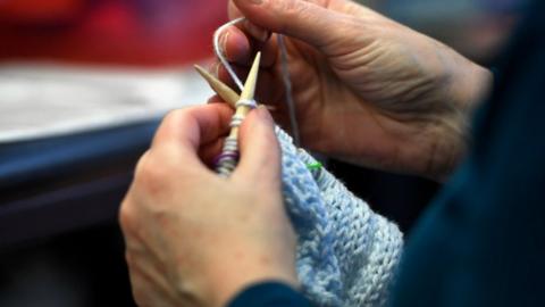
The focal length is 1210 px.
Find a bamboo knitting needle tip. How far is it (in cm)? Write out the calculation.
Pixel: (251, 80)
Endpoints: (246, 98), (259, 52)
Size in pixels = √((259 − 246)² + (98 − 52)²) = 48 px
Physical size ≈ 2.7 cm
Depth = focal length × physical size ÷ size in pixels = 1210 × 2.7 ÷ 48 = 68.1 cm
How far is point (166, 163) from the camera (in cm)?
61.3
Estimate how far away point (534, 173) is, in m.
0.504
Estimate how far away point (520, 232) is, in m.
0.515
